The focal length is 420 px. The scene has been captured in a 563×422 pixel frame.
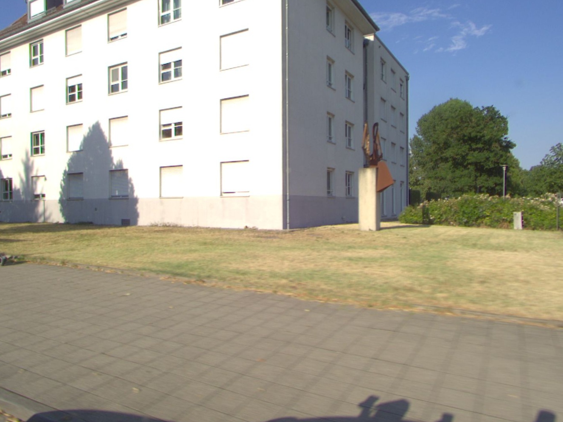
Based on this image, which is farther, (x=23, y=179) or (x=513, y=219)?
(x=23, y=179)

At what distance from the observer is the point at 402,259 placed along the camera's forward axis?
31.4 feet

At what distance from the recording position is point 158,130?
66.2ft

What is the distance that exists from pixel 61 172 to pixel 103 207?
4268 millimetres

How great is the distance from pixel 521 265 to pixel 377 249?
138 inches

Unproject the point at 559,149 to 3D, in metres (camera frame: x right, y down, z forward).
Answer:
(22.34, -4.79, 35.18)

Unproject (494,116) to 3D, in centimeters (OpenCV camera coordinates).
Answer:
(3300, -1422, 6728)

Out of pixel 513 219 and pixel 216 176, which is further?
pixel 513 219

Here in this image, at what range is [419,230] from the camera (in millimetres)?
19330

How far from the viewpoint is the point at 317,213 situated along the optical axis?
19.9 meters

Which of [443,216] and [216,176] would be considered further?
[443,216]

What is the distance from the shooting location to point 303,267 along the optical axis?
8.38 m

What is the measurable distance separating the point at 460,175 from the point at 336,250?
62099 mm

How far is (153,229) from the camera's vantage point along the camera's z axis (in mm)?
17978

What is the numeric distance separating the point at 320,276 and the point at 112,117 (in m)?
18.5

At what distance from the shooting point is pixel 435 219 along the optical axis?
22937 millimetres

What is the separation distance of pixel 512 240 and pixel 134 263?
13.0m

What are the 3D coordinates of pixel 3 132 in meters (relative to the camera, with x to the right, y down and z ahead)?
(-19.00, -5.13, 27.15)

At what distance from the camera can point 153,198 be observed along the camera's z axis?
2046 centimetres

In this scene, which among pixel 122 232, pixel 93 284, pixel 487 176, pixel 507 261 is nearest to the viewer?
pixel 93 284

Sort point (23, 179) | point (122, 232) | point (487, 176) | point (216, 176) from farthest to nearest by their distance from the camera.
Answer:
point (487, 176), point (23, 179), point (216, 176), point (122, 232)

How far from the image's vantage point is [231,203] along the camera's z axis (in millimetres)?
18148

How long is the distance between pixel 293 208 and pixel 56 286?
11505 millimetres
